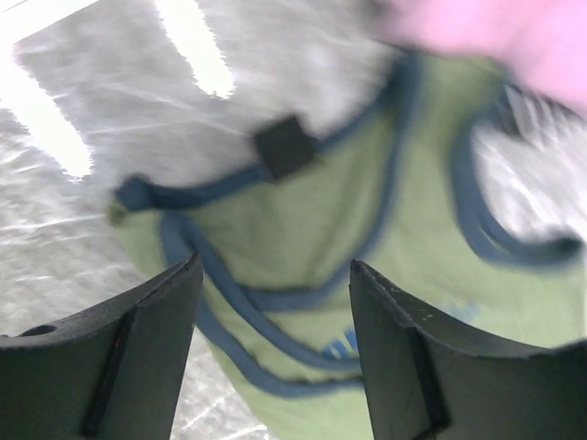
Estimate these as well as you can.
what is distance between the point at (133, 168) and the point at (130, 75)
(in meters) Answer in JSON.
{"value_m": 0.053}
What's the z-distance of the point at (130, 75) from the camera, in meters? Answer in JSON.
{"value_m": 0.201}
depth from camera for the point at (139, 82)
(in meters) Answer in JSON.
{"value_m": 0.204}
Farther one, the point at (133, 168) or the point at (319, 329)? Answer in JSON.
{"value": "point at (319, 329)"}
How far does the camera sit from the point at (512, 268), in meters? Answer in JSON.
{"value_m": 0.363}
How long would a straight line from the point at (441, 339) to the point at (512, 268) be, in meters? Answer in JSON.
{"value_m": 0.348}
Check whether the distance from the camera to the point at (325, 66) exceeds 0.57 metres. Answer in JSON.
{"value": false}
